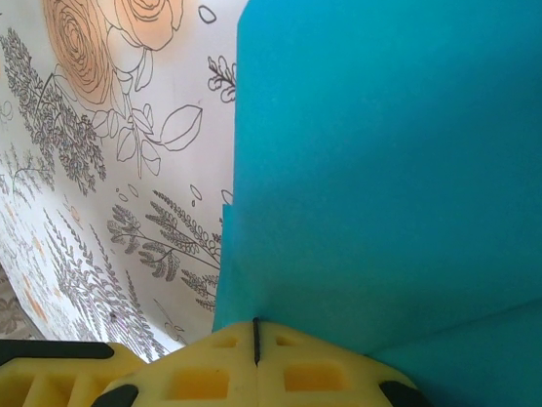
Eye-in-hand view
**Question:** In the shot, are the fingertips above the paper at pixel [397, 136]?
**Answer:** no

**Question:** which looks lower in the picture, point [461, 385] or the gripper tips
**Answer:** point [461, 385]

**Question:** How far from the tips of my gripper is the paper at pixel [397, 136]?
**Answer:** 6.4 cm

